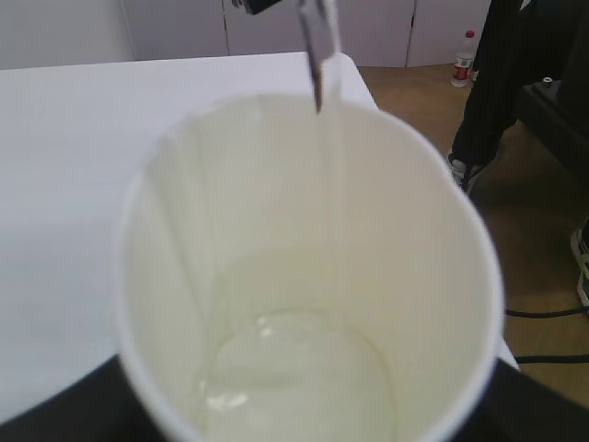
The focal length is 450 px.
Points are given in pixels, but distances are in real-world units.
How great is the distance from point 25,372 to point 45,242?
3.64 inches

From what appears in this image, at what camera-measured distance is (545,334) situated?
39.46 inches

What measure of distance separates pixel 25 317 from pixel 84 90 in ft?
0.873

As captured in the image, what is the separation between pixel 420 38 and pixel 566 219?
0.977 meters

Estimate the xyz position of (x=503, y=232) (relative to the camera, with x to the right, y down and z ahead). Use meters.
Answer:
(0.566, 0.071, 1.233)

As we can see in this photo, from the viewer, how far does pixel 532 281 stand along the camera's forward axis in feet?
3.644

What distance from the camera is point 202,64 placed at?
48.5cm

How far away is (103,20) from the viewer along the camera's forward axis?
4.089 feet

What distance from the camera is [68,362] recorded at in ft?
0.746

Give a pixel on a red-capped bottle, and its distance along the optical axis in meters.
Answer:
(462, 60), 1.815 meters

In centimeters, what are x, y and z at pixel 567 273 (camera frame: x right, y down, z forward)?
(67.2, 16.5, 112.6)

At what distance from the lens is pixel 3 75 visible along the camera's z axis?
1.539 feet

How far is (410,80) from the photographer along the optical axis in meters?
1.865

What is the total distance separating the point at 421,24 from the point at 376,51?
0.197 meters

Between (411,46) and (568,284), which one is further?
(411,46)

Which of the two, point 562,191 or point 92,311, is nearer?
point 92,311

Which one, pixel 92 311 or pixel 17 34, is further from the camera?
pixel 17 34

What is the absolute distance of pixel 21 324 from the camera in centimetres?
24.4

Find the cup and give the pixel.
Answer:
(304, 277)
